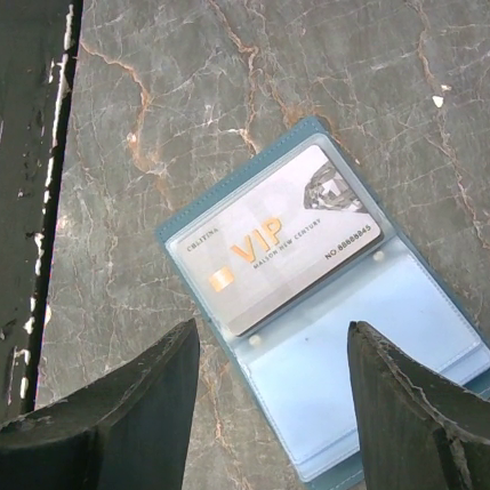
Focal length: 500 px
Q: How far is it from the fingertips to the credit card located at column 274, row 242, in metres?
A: 0.091
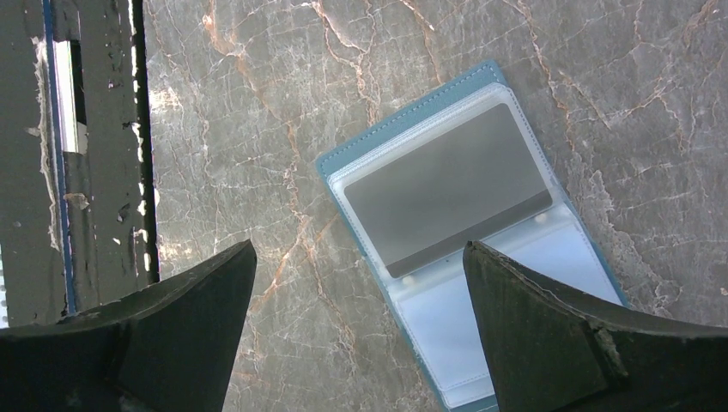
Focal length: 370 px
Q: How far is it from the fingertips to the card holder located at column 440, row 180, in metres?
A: 0.055
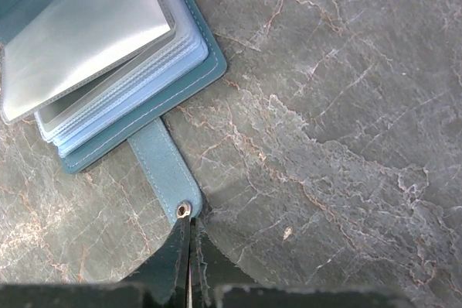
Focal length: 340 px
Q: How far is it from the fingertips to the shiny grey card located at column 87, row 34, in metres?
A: 0.098
